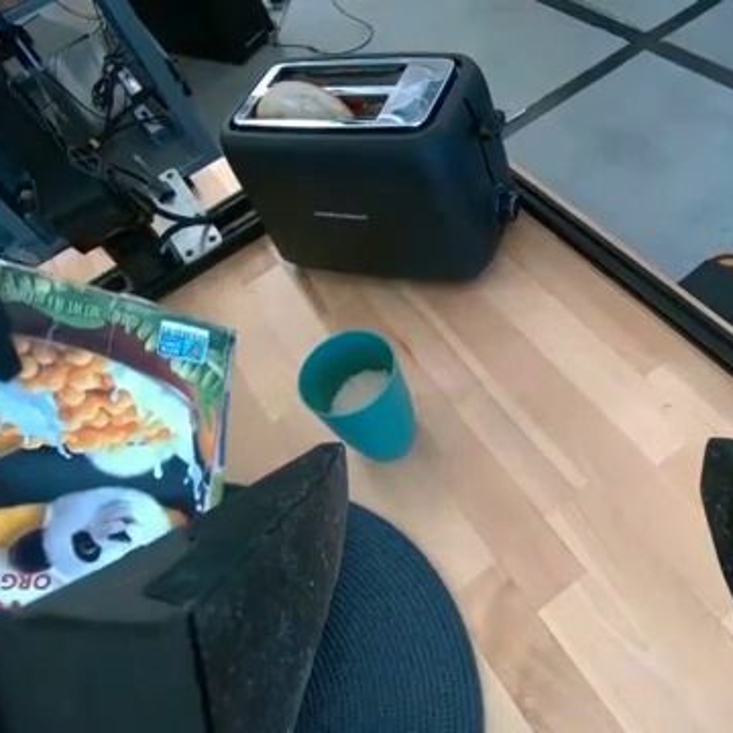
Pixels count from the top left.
Q1. Do I correct left or right to get aligned with the box near (33, 440)? Answer in a sentence.
A1. To center on the box near (33, 440), the arm must translate left.

